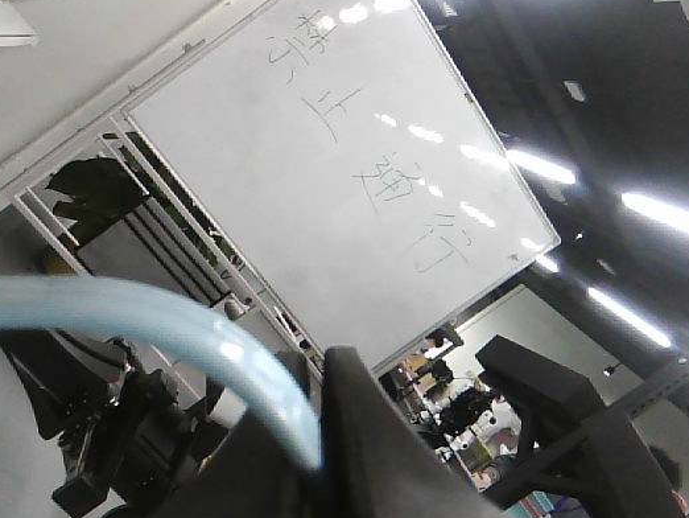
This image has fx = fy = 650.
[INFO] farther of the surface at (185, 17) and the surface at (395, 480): the surface at (185, 17)
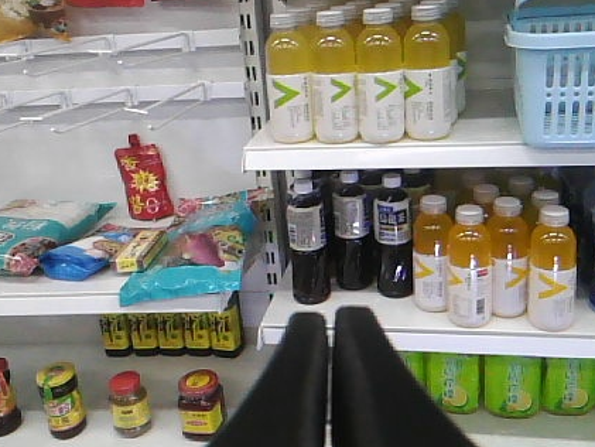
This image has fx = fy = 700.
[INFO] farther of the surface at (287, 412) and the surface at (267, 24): the surface at (267, 24)
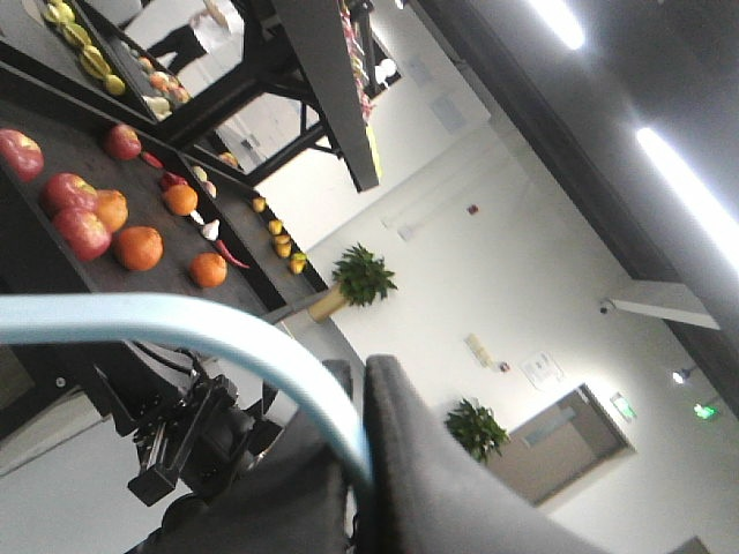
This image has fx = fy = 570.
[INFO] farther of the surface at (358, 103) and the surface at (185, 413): the surface at (358, 103)
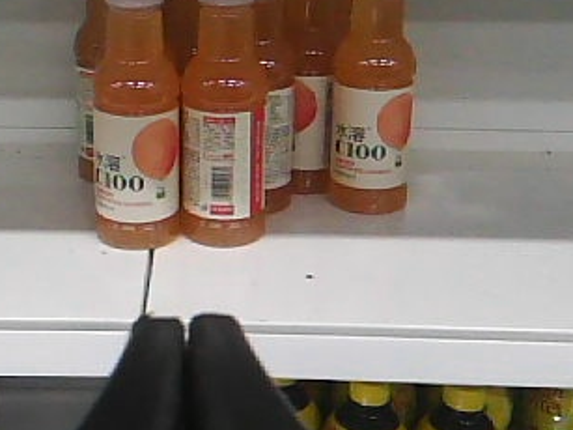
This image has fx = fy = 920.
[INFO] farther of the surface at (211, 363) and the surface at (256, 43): the surface at (256, 43)
